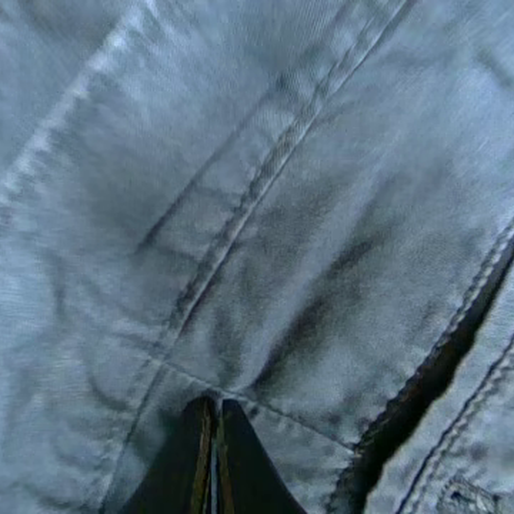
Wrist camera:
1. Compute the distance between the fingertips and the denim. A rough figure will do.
0.05 meters.
